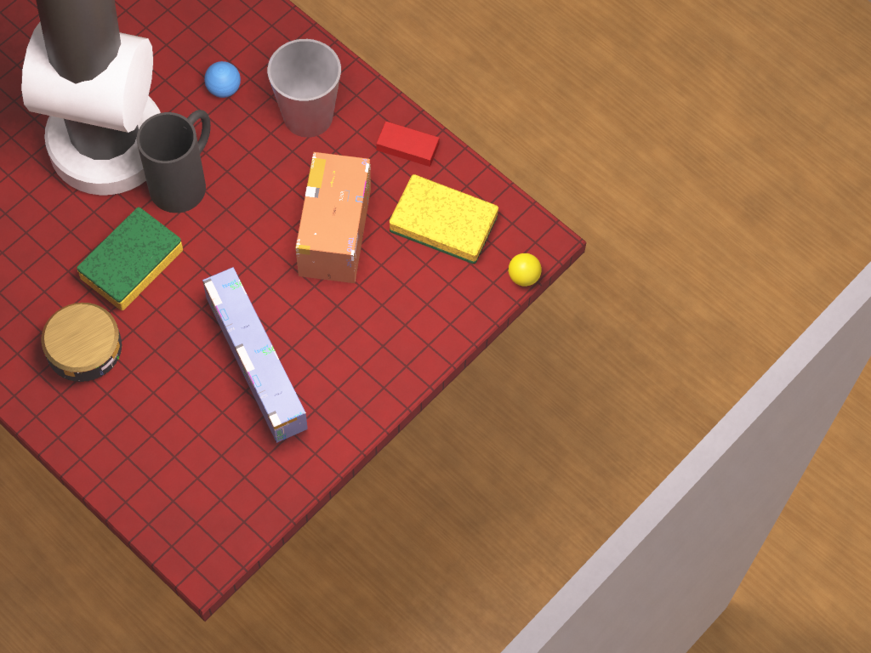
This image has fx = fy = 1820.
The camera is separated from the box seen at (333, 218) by 6.7 feet.
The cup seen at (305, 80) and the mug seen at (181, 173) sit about 0.7 feet from each other.
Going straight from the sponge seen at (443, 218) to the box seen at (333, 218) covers 0.4 feet.
